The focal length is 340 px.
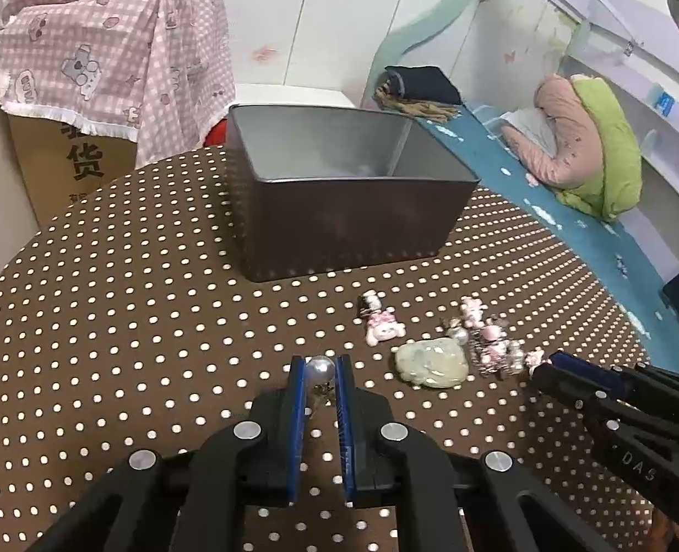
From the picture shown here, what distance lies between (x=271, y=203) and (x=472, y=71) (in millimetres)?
1810

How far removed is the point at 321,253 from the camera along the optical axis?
194 millimetres

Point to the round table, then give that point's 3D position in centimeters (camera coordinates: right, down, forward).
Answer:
(128, 297), at (-11.6, 1.2, 16.2)

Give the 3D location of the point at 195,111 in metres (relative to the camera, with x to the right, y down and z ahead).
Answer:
(-0.425, -0.498, 0.873)

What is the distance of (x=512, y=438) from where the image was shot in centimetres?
16.1

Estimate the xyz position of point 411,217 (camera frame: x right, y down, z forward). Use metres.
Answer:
(0.043, -0.035, 0.198)

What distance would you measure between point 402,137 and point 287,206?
0.15 m

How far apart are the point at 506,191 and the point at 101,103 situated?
1.19m

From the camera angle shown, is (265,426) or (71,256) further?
(71,256)

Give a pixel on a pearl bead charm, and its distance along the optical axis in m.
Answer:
(320,368), 0.121 m

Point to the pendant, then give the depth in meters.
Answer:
(430,364), 0.171 meters

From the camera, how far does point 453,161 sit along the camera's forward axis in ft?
0.71

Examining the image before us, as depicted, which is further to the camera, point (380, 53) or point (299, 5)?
point (380, 53)

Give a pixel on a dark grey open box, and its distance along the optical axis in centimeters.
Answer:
(343,187), 16.1 centimeters

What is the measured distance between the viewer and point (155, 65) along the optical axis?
490 mm

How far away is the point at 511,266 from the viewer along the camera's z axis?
26.6 cm

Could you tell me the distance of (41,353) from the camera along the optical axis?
0.404 ft

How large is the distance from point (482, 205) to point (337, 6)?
131.6 centimetres

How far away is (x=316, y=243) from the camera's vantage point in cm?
18.6

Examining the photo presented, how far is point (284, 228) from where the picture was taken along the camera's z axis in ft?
0.55
